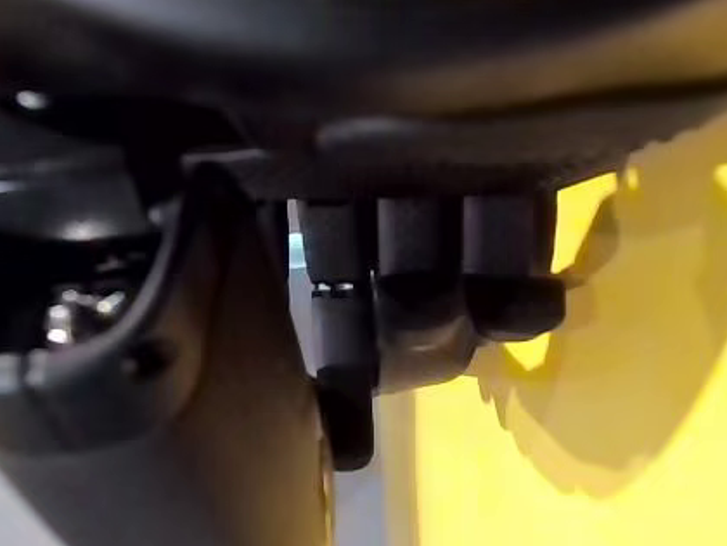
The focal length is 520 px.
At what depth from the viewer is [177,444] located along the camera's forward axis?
5.0cm

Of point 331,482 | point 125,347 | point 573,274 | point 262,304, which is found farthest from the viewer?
point 573,274

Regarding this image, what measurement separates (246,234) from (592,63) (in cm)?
3.9

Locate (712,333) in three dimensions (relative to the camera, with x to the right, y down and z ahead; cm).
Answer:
(6.6, 1.2, 10.5)

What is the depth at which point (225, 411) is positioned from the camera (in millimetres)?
55

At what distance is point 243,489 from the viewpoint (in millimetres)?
61

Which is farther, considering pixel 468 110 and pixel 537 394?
pixel 537 394

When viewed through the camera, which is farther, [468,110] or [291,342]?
[291,342]

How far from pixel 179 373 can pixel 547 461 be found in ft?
0.478

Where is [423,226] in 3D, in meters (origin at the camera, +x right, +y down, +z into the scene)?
(0.013, -0.010, 0.114)

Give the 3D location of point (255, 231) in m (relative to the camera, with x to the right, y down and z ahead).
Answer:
(-0.013, -0.005, 0.064)

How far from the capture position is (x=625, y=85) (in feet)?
0.174

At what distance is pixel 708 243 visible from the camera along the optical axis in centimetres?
10.6

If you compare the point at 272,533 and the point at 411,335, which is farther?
the point at 411,335

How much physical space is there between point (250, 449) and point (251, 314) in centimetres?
1.6

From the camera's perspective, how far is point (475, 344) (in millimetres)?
118

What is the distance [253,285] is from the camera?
6.2 cm

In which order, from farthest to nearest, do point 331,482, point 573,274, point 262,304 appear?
1. point 573,274
2. point 331,482
3. point 262,304

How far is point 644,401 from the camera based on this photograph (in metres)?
0.123

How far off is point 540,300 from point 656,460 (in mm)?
44

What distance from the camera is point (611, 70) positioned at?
0.051 metres

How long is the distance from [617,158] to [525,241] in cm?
4.2

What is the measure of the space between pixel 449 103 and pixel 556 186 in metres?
0.050
